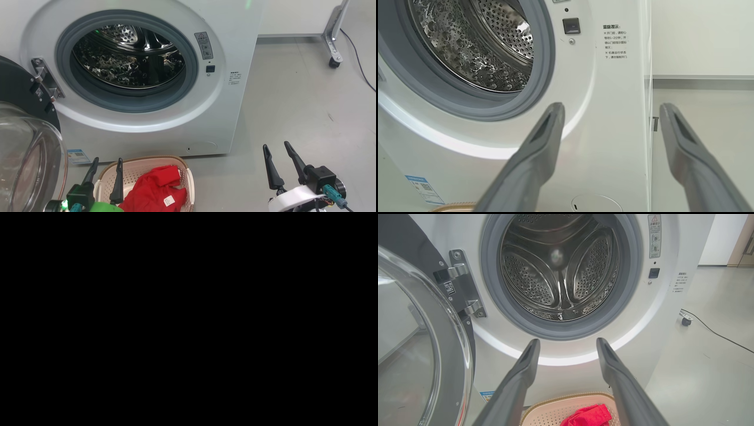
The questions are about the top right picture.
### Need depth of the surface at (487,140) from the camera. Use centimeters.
48.0 cm

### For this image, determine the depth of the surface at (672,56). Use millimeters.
842 mm

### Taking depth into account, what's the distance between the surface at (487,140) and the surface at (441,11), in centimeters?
33.1 cm

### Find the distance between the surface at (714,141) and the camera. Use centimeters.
66.6 cm

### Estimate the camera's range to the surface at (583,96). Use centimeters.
35.5 cm

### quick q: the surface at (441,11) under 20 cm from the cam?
No

